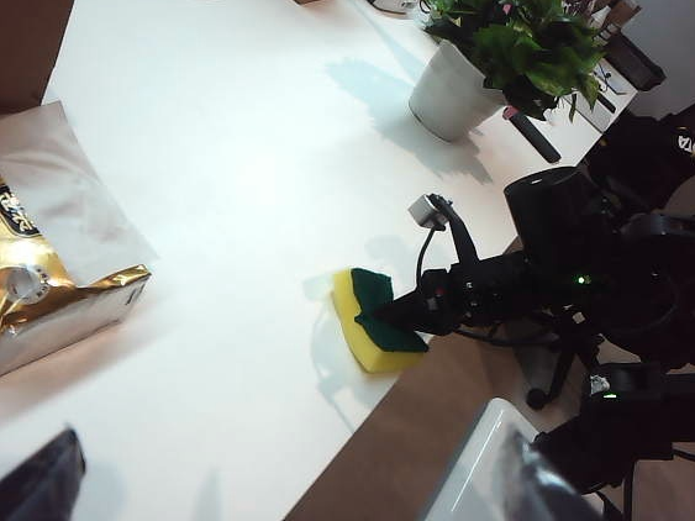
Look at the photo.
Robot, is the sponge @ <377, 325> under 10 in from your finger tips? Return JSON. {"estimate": false}
